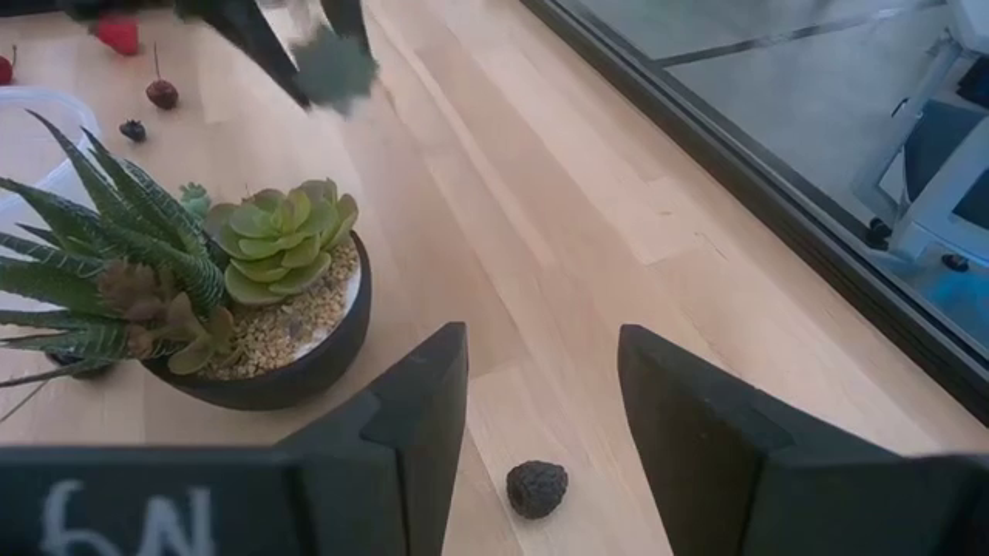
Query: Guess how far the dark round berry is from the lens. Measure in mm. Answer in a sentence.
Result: It's 211 mm away.
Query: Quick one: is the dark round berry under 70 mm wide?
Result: Yes.
